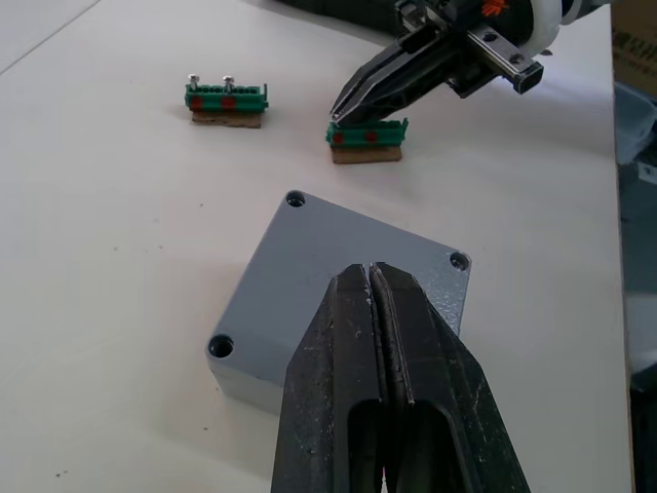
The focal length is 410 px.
**Question:** how far away is the lid located at (298, 272) from the camera in this shot
(in inches)
**Answer:** Close to 5.5 in.

**Question:** the depth at pixel (400, 155)? (in inches)
**Answer:** It's 9.8 in away.

**Question:** camera to pixel (353, 348) longer than camera to pixel (339, 17)?
**Answer:** No

**Question:** need distance pixel (454, 343) to the lid located at (298, 272)
(in inches)
**Answer:** Somewhere around 3.1 in.

**Question:** I'd like the distance from the camera to pixel (454, 343). (in inches)
**Answer:** Its depth is about 2.6 in.

**Question:** What's the distance from my viewpoint to pixel (421, 376)? (in inches)
**Answer:** Pixel (421, 376) sits about 2.4 in away.

**Question:** Determine the additional camera distance of pixel (224, 438) over pixel (377, 324). (in inches)
**Answer:** Just about 3.4 in.

